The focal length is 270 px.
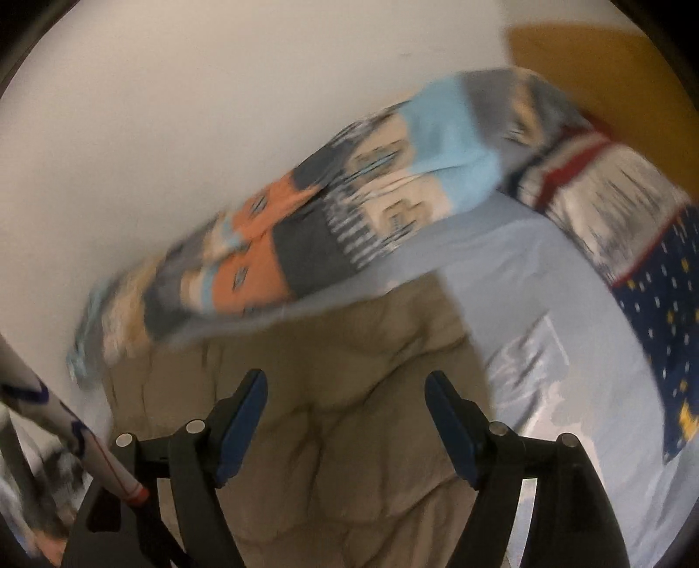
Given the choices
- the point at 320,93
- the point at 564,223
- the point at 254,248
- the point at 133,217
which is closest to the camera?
the point at 564,223

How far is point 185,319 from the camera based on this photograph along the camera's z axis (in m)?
0.577

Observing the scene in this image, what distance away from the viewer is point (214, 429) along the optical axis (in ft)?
0.237

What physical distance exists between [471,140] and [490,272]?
0.702 feet

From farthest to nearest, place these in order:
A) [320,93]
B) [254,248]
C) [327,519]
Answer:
[320,93] → [254,248] → [327,519]

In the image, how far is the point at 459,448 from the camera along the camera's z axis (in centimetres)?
7.2

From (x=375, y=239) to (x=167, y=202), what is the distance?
0.842m

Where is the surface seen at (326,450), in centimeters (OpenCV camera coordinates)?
(-1.6, 11.9, 18.7)

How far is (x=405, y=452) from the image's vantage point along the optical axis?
171 mm

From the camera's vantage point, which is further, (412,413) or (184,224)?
(184,224)

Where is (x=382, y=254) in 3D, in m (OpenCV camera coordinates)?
(0.061, -0.077, 0.446)

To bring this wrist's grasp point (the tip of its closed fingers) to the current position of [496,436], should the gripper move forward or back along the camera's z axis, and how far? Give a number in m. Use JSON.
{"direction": "back", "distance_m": 0.063}

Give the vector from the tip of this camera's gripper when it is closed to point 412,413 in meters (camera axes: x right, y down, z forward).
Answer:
(0.050, 0.051, 0.058)

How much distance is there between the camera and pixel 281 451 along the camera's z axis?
0.190 metres

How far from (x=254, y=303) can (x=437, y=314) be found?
0.349 metres

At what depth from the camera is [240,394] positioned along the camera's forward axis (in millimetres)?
92

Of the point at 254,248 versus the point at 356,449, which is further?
the point at 254,248

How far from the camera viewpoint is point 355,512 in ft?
0.497

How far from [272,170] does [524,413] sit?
0.906 m

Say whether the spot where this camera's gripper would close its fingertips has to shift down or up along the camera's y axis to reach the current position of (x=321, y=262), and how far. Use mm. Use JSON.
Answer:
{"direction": "up", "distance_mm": 98}

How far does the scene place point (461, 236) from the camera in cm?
42.1

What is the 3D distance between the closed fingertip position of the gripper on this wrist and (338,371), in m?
0.095

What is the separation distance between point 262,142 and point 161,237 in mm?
562

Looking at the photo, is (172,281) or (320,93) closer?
(172,281)

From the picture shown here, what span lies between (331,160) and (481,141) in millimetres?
292

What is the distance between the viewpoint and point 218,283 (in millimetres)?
492

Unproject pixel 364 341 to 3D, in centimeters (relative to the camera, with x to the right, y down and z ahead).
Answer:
(1.6, 3.6, 22.9)
